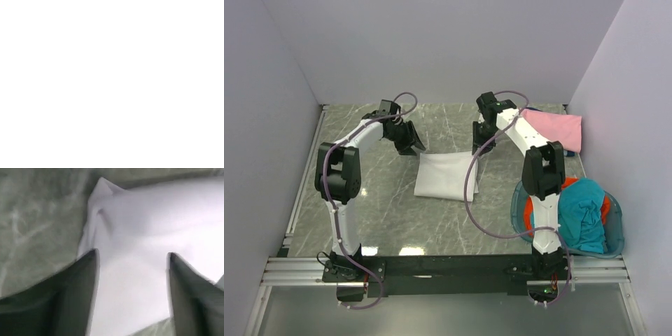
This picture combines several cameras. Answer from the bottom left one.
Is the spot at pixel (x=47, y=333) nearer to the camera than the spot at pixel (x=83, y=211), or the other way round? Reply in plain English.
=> I'd say the spot at pixel (x=47, y=333).
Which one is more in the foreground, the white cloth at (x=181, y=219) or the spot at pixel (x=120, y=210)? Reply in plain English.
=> Going with the spot at pixel (x=120, y=210).
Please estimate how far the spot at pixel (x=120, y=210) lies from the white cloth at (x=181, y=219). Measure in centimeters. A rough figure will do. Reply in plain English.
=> About 7 cm.
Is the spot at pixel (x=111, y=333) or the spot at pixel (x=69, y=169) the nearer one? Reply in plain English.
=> It's the spot at pixel (x=69, y=169).
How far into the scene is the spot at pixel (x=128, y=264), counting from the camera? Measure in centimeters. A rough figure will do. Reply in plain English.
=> Maybe 22 cm.
